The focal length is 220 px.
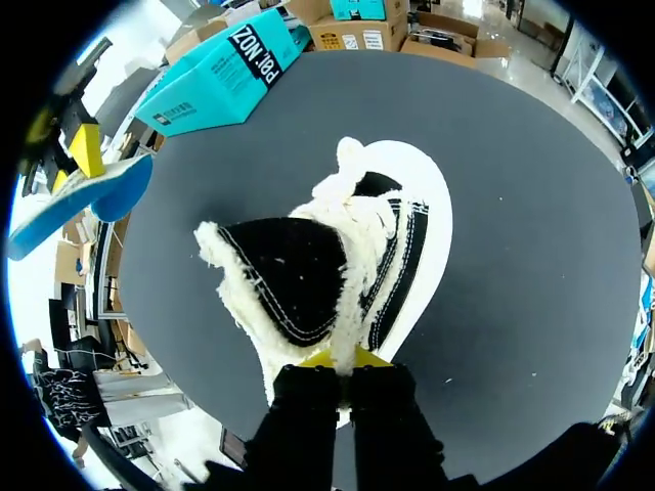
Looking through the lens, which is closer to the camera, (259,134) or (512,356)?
(512,356)

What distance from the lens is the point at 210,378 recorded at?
0.759 ft

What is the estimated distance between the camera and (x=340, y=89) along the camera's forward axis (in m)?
0.250

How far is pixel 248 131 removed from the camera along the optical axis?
0.276m

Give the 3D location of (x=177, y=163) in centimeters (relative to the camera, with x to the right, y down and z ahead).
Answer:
(-34.7, -20.8, 32.2)

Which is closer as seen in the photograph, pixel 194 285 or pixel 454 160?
pixel 454 160

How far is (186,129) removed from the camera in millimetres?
317

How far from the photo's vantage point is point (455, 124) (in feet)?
0.667

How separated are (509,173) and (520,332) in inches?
7.09

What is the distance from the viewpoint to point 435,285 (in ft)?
0.611

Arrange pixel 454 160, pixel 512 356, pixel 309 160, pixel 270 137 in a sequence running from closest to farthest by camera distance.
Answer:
1. pixel 512 356
2. pixel 454 160
3. pixel 309 160
4. pixel 270 137

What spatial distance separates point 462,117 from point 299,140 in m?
0.220

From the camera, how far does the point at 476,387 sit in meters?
0.160

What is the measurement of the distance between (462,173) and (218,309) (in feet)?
1.091

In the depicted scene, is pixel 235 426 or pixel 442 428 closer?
pixel 442 428

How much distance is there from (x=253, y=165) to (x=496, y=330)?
0.355m

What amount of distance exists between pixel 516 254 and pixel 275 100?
408mm

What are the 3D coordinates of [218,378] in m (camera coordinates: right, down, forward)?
(-0.169, 0.162, 0.228)

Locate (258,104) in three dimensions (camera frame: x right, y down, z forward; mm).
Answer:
(-147, -277, 286)

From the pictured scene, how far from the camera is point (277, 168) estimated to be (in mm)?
247

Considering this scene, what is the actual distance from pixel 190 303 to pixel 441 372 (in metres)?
0.330

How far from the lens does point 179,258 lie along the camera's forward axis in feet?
0.891

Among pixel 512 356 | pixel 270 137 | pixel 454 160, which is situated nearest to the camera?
pixel 512 356
